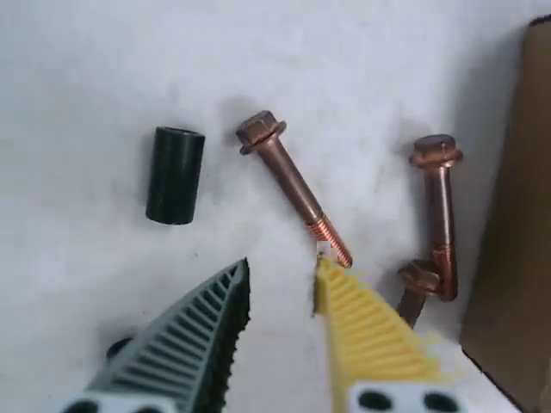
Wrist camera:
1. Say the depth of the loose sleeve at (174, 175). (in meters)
Looks like 0.155 meters.
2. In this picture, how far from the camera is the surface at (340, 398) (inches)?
About 3.1 inches.
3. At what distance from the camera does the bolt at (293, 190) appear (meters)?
Depth: 0.167 meters.
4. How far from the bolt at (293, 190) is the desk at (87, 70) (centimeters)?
approx 10.1 centimeters
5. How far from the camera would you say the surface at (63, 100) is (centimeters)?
Roughly 16.5 centimeters.
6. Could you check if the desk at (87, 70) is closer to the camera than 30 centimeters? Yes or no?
Yes.
